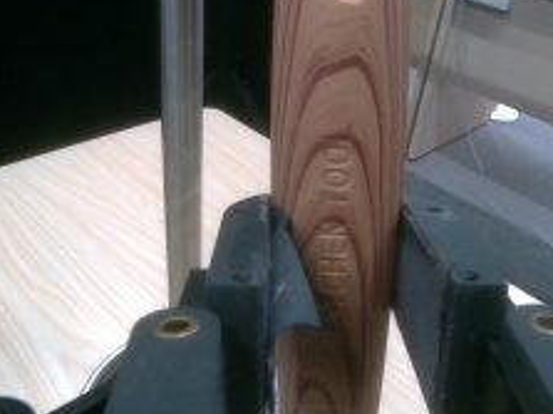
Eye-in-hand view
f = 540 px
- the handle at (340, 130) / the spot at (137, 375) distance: 5 cm.
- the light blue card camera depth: Not in view.
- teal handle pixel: Teal handle not found.
